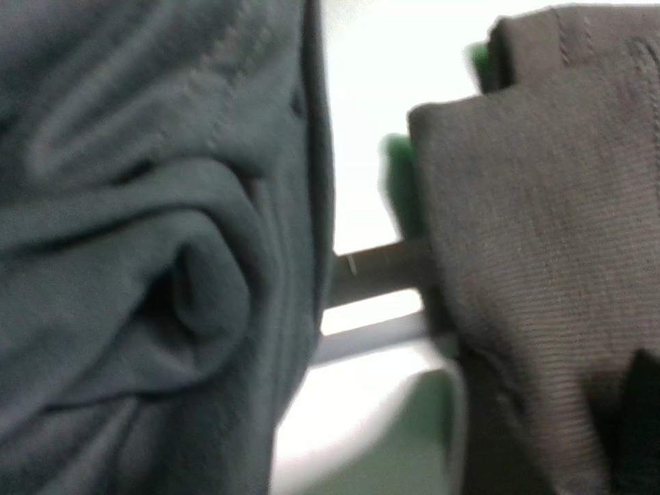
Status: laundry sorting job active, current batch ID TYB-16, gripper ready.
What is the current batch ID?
The current batch ID is TYB-16.
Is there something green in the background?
Yes, there are green patches behind the cloth and the bars.
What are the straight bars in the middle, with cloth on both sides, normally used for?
Hanging cloth or clothes
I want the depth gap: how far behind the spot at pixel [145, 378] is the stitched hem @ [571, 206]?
23 millimeters, approximately.
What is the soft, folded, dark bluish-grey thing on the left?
It is a piece of fabric, probably a garment.
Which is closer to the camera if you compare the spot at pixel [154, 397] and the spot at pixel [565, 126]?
The closer one is the spot at pixel [154, 397].
